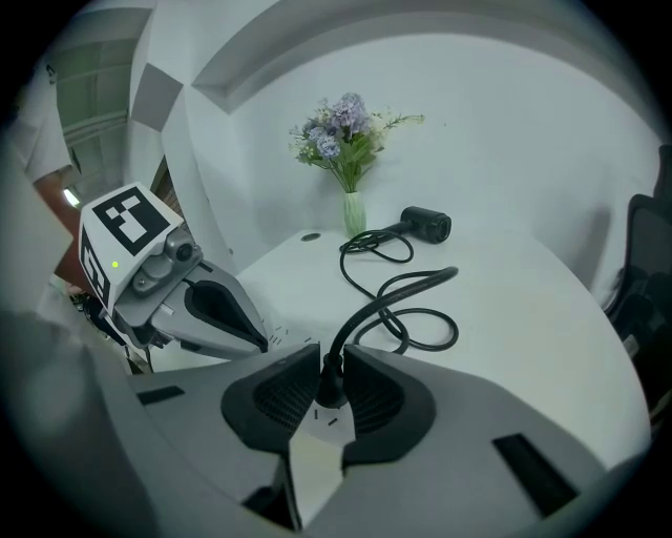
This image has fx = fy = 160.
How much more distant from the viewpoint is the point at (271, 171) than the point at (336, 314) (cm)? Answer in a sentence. The point at (271, 171) sits deeper in the scene than the point at (336, 314), by 31.7 cm.
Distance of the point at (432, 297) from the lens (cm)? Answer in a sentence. Along the camera's viewing axis, the point at (432, 297) is 21.2 cm out.
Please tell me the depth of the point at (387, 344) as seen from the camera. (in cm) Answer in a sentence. Looking through the camera, the point at (387, 344) is about 16.6 cm away.
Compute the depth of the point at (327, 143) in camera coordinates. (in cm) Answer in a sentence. The point at (327, 143) is at a depth of 24.3 cm.
